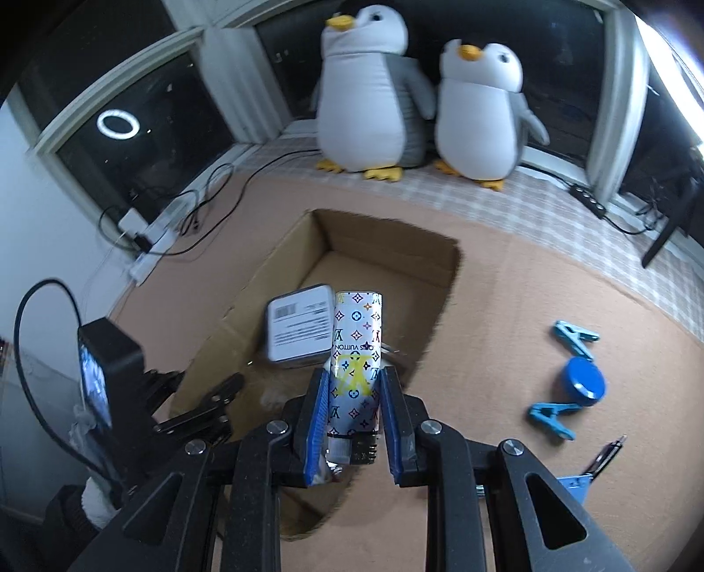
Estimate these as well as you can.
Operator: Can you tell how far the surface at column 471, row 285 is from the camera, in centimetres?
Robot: ~25.5 centimetres
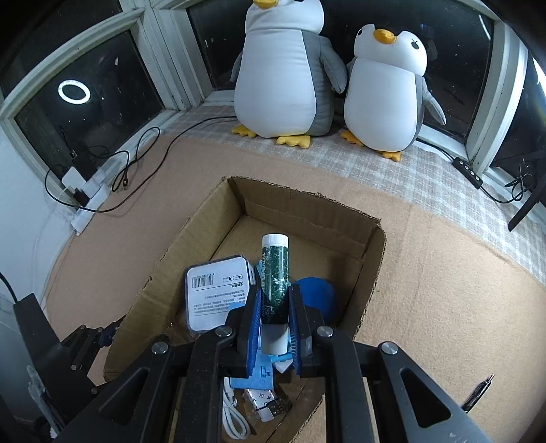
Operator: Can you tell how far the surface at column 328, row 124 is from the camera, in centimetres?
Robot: ~30.2 centimetres
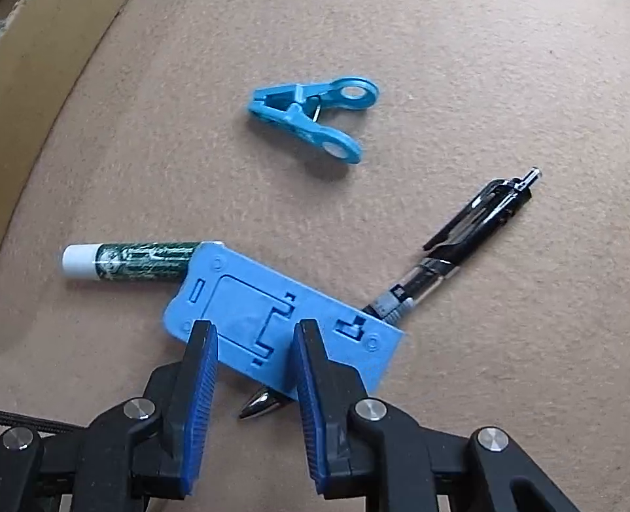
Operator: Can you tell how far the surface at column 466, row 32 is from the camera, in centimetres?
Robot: ~16.5 centimetres
